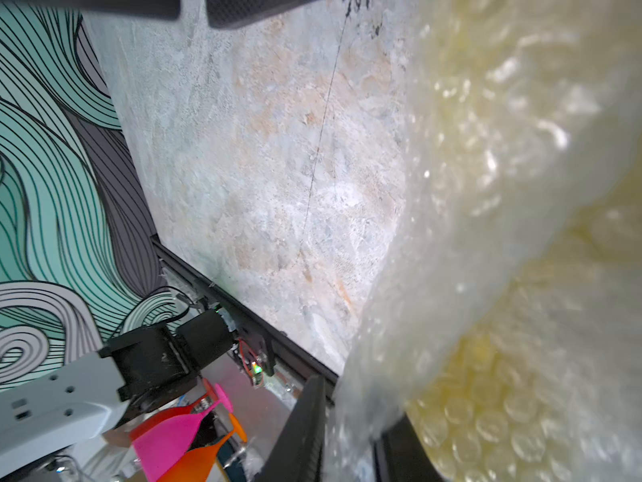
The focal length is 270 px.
Question: Find the distance between the spot at pixel 65,417 and the camera. I need it in m. Roughly is fine. Digits only.
Answer: 0.26

Question: What's the range from the camera to the spot at pixel 183,237, in m? Roughly is fine. Digits only.
Answer: 0.46

Question: Estimate the camera's range to the pink goblet located at 171,437. I need it in m. Roughly is fine. Digits only.
Answer: 0.60

Question: Camera-to-orange goblet located at 200,458 range, in m? Roughly is fine. Digits only.
Answer: 0.60

Question: What's the z-distance of the spot at pixel 198,333 from the camera, in m? Roughly is fine. Digits only.
Answer: 0.37

